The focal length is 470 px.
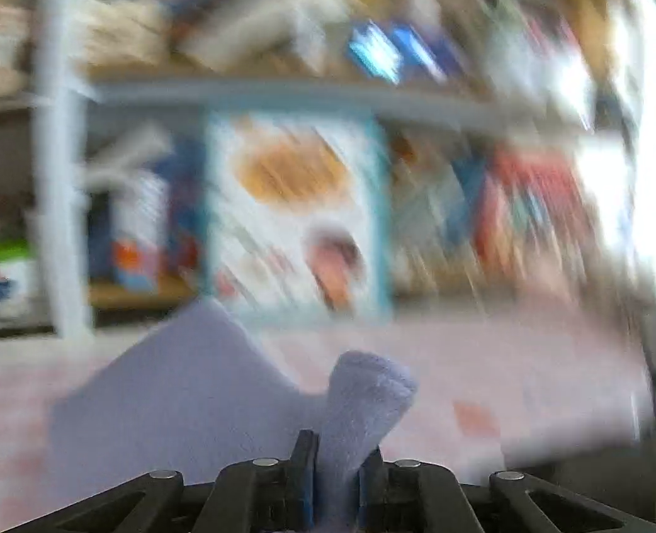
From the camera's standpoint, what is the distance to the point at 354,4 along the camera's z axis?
61.8 centimetres

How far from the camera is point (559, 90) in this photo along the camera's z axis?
645 millimetres

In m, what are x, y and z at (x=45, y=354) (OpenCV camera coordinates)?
(-0.323, 0.090, 0.459)

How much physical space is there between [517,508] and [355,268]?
54.5cm

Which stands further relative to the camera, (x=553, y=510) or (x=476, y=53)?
(x=476, y=53)

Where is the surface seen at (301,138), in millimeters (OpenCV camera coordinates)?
(-36, -170, 607)

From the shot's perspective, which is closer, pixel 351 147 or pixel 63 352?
pixel 63 352

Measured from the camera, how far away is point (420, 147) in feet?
2.306

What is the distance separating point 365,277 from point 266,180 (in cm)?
17.9

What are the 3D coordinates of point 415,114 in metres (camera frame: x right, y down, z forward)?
(0.142, -0.254, 0.745)

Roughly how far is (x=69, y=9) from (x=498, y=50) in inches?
22.37

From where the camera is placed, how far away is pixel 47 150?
467 millimetres

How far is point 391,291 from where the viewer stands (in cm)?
65.4

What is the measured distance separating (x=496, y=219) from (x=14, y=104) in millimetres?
752

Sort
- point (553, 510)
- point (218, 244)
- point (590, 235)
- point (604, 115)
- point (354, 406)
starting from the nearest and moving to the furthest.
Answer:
point (553, 510) < point (354, 406) < point (218, 244) < point (604, 115) < point (590, 235)

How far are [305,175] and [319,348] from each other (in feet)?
0.764

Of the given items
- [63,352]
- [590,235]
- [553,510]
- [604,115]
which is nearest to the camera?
[553,510]

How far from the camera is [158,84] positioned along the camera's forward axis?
60.2 centimetres

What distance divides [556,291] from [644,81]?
460 millimetres

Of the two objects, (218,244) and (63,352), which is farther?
(218,244)

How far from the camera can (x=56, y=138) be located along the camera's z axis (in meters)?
0.467

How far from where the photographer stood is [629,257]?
0.762 metres

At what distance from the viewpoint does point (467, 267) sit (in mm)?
698
